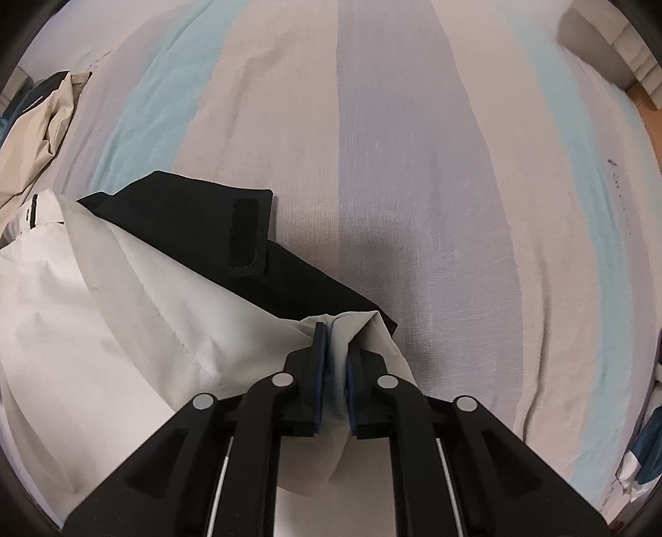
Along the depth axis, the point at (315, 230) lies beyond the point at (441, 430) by 11 centimeters.
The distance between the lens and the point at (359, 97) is 20 centimeters.
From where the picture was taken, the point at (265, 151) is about 19 centimeters away.
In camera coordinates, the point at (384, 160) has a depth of 19 centimeters.
